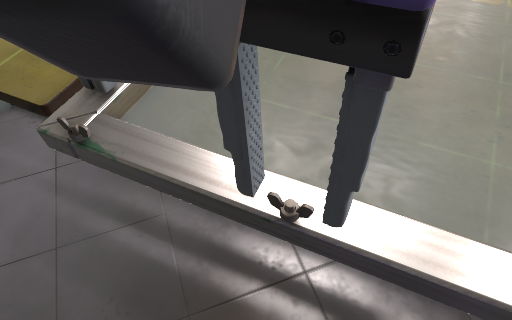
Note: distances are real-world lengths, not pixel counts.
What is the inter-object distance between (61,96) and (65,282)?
1.10 metres

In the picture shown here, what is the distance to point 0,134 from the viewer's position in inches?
68.10

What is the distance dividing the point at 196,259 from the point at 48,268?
0.52 m

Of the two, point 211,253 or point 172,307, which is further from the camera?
point 211,253

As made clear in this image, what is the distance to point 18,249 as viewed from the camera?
1.34m

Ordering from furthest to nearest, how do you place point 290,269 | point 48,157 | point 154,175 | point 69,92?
point 48,157 > point 290,269 > point 69,92 > point 154,175

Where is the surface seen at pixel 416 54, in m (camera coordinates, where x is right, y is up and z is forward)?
(0.043, 0.028, 0.098)

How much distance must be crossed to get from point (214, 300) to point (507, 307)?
1097 millimetres

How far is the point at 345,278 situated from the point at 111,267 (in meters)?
0.80

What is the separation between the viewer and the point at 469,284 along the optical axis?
0.643 feet

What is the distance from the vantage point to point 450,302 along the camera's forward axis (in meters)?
0.21

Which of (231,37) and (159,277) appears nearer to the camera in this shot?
(231,37)

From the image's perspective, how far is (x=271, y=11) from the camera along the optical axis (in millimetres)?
107

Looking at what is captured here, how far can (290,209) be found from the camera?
8.54 inches

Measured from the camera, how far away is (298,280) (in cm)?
121.2

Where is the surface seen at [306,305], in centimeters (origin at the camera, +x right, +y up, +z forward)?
(15.9, -45.7, 116.0)

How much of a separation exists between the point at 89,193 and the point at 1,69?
3.884 feet

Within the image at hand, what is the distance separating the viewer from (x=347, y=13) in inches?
3.84

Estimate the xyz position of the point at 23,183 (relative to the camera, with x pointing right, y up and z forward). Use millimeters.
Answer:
(-966, -98, 1534)

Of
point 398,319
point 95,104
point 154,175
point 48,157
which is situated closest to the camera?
point 154,175

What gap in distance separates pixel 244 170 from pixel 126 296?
3.875 feet

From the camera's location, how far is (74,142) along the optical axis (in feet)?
0.92

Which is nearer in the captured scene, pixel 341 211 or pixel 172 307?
pixel 341 211
